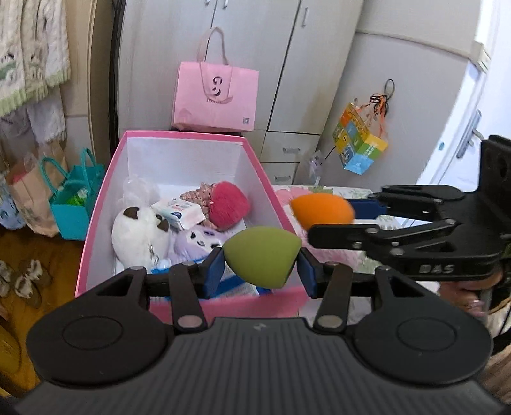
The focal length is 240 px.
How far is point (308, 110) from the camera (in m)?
1.144
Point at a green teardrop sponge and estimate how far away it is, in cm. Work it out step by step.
Position in the image: (259, 254)
Edges: (247, 281), (269, 226)
Apparent span = √((269 − 247)² + (281 − 226)²) = 59 px
Physical span ≈ 3.7 cm
Depth = focal length × physical span / apparent span = 240 × 3.7 / 59 = 15.1 cm
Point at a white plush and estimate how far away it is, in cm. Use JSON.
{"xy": [141, 234], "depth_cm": 23.5}
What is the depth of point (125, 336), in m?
0.049
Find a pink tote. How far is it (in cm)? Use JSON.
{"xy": [215, 98], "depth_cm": 82.6}
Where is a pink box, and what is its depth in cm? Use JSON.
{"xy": [176, 162], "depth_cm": 38.1}
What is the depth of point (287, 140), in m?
1.223
